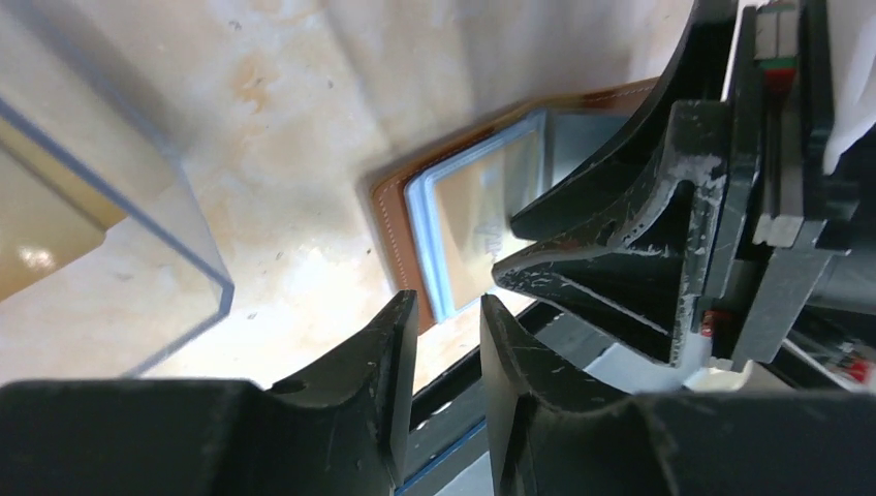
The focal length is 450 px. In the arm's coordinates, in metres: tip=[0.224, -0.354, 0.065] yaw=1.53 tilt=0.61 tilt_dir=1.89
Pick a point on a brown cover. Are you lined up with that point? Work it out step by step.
Brown cover: at (619, 98)
Spot straight below the gripper: (379, 232)
Offset right in the image ~ 0.105 m
Offset up in the image ~ 0.041 m
Image right, in the arm's axes = (cos(yaw), sin(yaw)) = (cos(1.53), sin(1.53)) = (0.041, 0.999)
Image up, in the arm's axes = (-sin(yaw), cos(yaw)) = (-0.999, 0.041)
Move = offset right * image right + offset up * image up = 0.105 * (0.041, 0.999) + 0.041 * (-0.999, 0.041) = (-0.037, 0.107) m
Goal = tip + move = (0.224, -0.354) + (-0.037, 0.107) = (0.187, -0.247) m
Length of the move = sqrt((-0.037)**2 + 0.107**2) = 0.113 m
Lined up (within 0.02 m)? 0.113 >= 0.02, so no
